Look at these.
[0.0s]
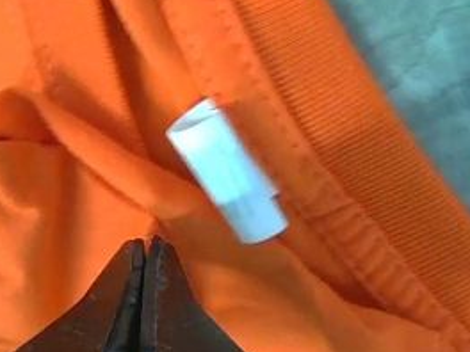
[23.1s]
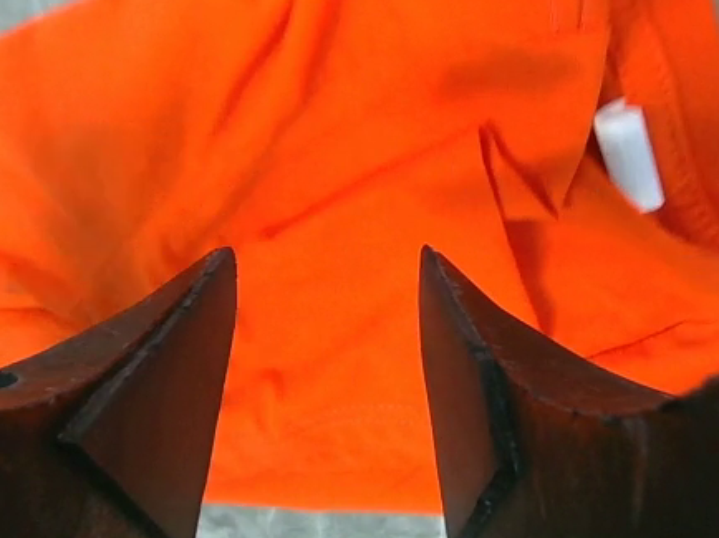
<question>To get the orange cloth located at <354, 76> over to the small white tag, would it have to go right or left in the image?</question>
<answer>right</answer>
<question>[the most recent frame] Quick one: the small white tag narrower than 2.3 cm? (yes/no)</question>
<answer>yes</answer>
